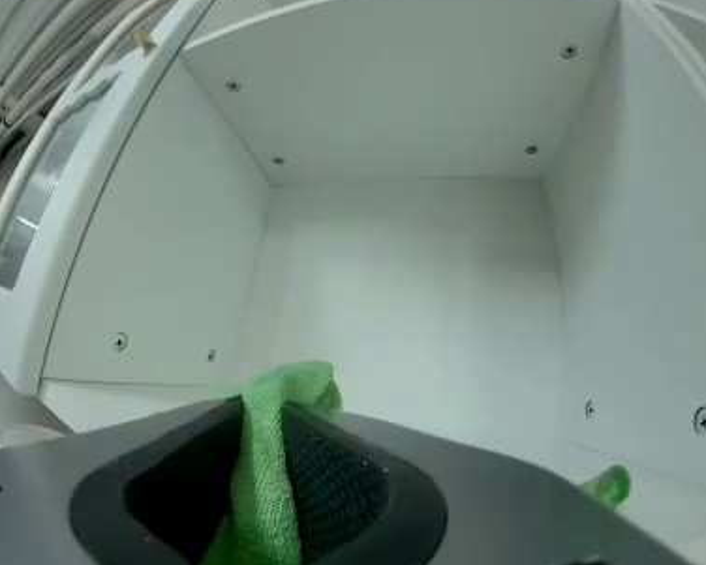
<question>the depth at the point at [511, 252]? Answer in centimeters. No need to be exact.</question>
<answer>34 cm</answer>
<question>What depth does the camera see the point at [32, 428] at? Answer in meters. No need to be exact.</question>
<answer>0.21 m</answer>
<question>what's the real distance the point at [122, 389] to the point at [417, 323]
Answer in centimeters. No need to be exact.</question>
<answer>30 cm</answer>
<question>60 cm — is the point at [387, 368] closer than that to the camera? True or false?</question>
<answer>true</answer>
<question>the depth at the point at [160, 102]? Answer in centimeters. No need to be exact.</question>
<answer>18 cm</answer>
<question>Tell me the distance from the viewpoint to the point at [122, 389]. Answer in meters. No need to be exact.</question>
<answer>0.16 m</answer>
